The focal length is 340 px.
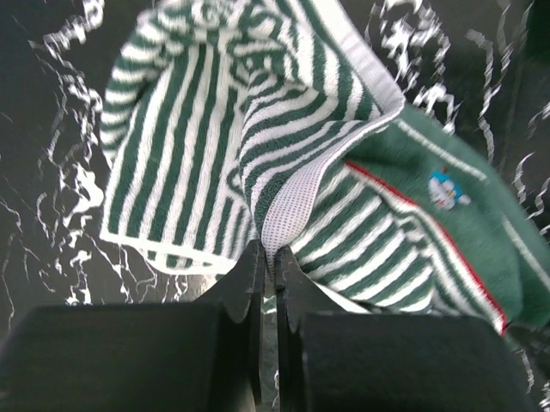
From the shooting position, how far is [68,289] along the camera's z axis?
31.1 cm

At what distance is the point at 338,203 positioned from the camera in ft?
0.681

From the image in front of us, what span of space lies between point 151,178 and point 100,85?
0.123 meters

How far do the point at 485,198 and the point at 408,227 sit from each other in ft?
0.158

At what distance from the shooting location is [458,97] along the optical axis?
0.878ft

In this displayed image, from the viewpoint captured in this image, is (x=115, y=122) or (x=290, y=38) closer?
(x=290, y=38)

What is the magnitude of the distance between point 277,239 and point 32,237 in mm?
282

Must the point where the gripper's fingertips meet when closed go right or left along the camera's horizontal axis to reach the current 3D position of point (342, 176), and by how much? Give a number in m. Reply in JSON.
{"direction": "right", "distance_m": 0.042}

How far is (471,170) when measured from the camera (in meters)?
0.200

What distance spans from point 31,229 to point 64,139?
3.54 inches

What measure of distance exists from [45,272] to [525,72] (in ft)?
1.468

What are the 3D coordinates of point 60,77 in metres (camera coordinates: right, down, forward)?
(-0.183, -0.112, 0.280)

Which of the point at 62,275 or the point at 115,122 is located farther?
the point at 62,275

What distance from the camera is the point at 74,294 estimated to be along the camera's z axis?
1.022 ft

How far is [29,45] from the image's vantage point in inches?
10.93

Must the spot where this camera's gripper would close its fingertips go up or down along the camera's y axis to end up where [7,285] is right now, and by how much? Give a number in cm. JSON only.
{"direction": "down", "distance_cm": 5.3}

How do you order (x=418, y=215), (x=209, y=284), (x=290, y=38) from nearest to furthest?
(x=209, y=284)
(x=290, y=38)
(x=418, y=215)

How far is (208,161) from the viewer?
22.4cm

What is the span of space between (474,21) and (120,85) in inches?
10.47

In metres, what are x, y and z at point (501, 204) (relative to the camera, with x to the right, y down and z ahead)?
(0.138, -0.003, 0.204)

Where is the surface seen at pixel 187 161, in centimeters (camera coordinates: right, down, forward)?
(-5.8, -3.1, 22.1)

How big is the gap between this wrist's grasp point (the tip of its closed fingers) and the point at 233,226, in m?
0.080

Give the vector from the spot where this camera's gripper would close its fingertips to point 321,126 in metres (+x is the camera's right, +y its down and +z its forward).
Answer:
(0.028, -0.067, 0.043)

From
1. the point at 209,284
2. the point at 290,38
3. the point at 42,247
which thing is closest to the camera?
the point at 209,284

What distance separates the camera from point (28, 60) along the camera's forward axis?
0.917ft

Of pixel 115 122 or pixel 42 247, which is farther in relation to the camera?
pixel 42 247

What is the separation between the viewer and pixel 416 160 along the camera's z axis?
0.200m
